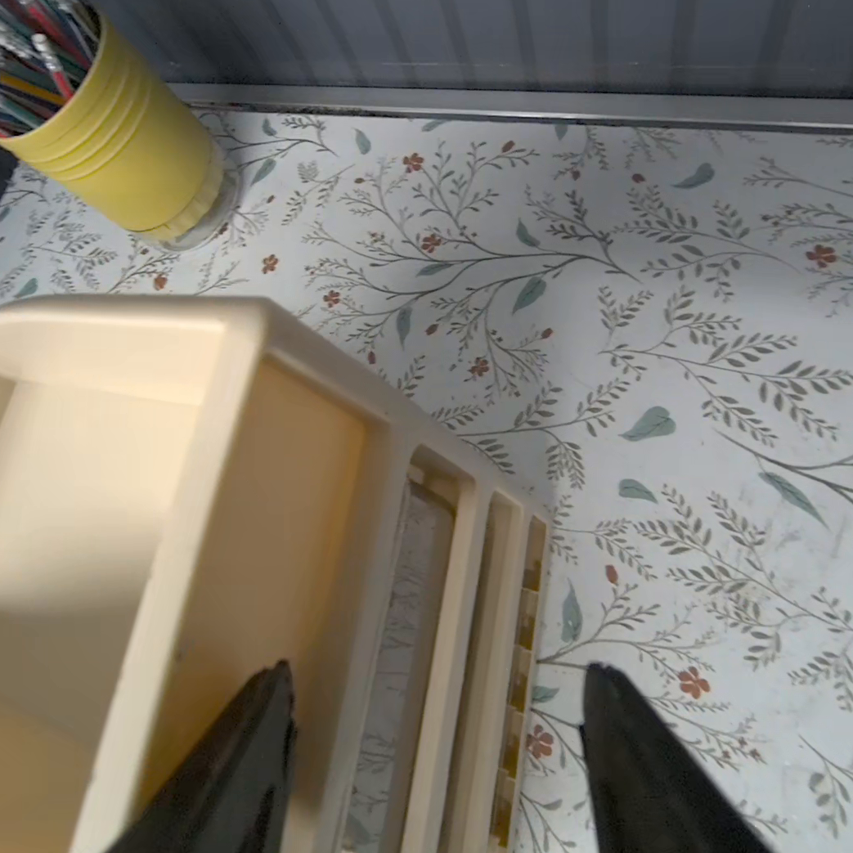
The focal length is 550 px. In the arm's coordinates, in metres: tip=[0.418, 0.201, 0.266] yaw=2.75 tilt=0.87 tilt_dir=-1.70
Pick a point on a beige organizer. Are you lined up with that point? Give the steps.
Beige organizer: at (148, 474)
Spot straight below the gripper: (572, 642)
Gap right in the image ≈ -0.101 m
Gap up in the image ≈ 0.049 m
Image right, in the arm's axes = (cos(yaw), sin(yaw)) = (cos(2.75), sin(2.75)) = (-0.924, 0.382)
Image up, in the arm's axes = (-sin(yaw), cos(yaw)) = (-0.382, -0.924)
Move = gap right × image right + gap up × image up = -0.101 × (-0.924, 0.382) + 0.049 × (-0.382, -0.924) = (0.075, -0.084) m
Goal = tip + move = (0.418, 0.201) + (0.075, -0.084) = (0.493, 0.117) m
Length of the move = √(0.075² + (-0.084)²) = 0.113 m
Lined up (within 0.02 m)? 0.113 ≥ 0.02, so no
